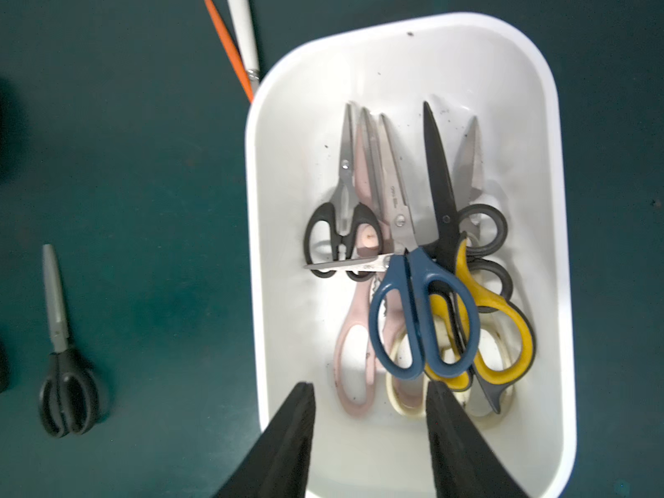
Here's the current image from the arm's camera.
Input: Along the approach axis only, how far from the fingertips to the scissors near x=68, y=393 (centimeters)? Round it. Number only.
Output: 11
Input: Along the approach axis only, how far from the fingertips to the white storage box near x=460, y=61 (centimeters)? Round it. Number only.
Output: 14
Input: Is the tool tip left of the scissors near x=68, y=393?
Output: Nope.
Input: What horizontal-and-vertical displacement aligns the gripper with the white storage box near x=460, y=61 (centimeters)? Round it. Number only. Use signs: + is left and down.
Output: -6, -11
